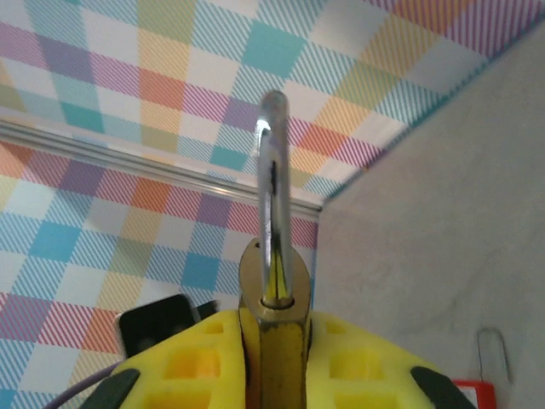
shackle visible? yes
